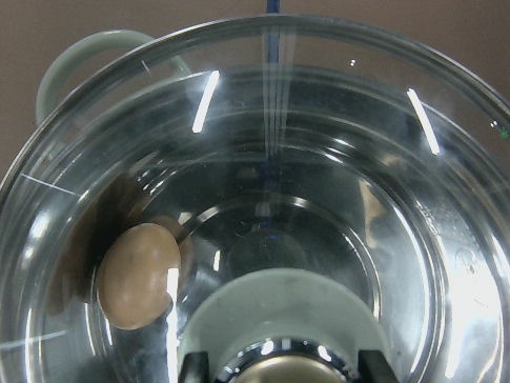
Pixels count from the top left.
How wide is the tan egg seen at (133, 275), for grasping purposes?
4.1 cm
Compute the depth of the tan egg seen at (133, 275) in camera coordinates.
24.8 cm
